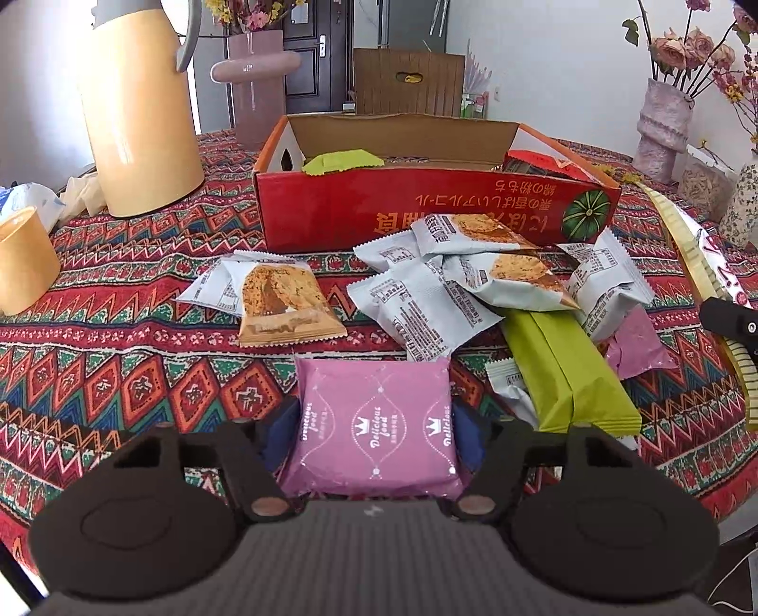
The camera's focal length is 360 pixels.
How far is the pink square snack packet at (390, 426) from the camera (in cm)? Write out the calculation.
Actual size ≈ 5.6 cm
Edge pixels: (300, 426), (452, 427)
Size in the image = √((452 − 300)² + (427 − 426)²) = 152 px
Depth = focal length × actual size ÷ size in the image = 360 × 5.6 ÷ 152 = 13.3 cm
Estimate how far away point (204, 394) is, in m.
0.17
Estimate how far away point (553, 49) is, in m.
1.03
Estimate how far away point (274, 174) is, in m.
0.23
